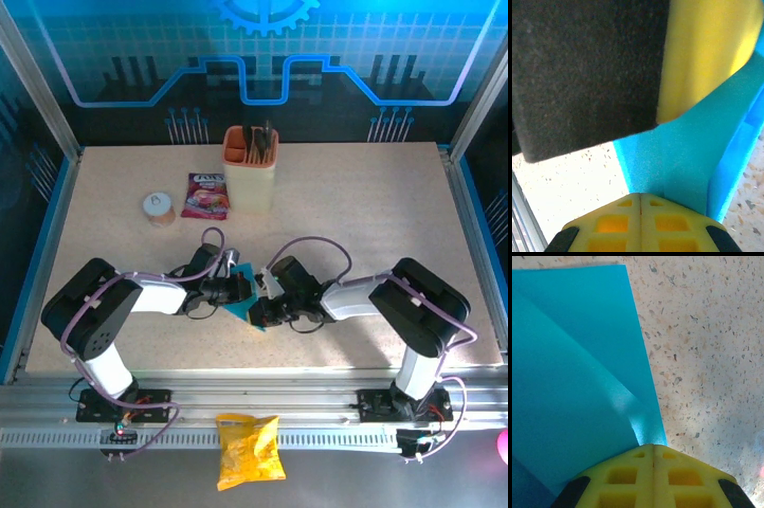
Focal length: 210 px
Query: How far is it from the spot at 544,268 over to the paper at 561,361?
A: 1.2 in
B: 0.7 in
C: 1.9 in
Result: A
Query: What's the z-distance of the paper at 561,361 from the camera?
A: 4.9 in
B: 2.7 in
C: 1.4 in
Result: B
Query: Would you say the spot at 659,290 lies more than 8.8 in from where the camera is?
A: No
B: Yes
Result: A
Query: In terms of distance to the camera, which is greater: the spot at 763,295 or the spot at 683,374?
A: the spot at 763,295
B: the spot at 683,374
Result: A
Query: Estimate depth: the spot at 621,314.
A: 1.2 in
B: 3.3 in
C: 1.9 in
D: 5.4 in
Result: B
Query: What's the depth of the spot at 603,267 in this frame?
A: 6.9 in
B: 10.4 in
C: 4.6 in
D: 3.1 in
Result: D
Query: What depth does the camera see the spot at 544,268 at?
A: 2.6 in
B: 1.4 in
Result: A
